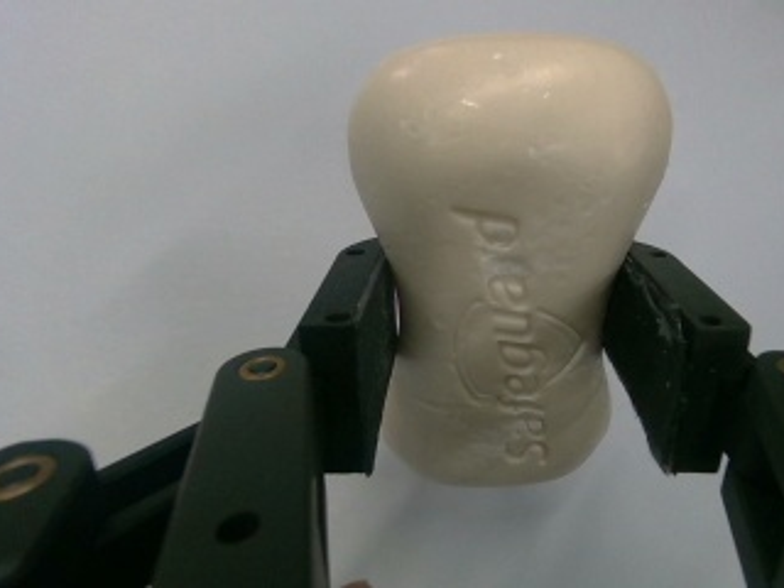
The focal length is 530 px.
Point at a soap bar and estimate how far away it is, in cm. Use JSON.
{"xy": [508, 126], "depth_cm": 7.9}
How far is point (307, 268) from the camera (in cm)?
17.0
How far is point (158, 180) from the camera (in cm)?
17.3
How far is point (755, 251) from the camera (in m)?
0.19
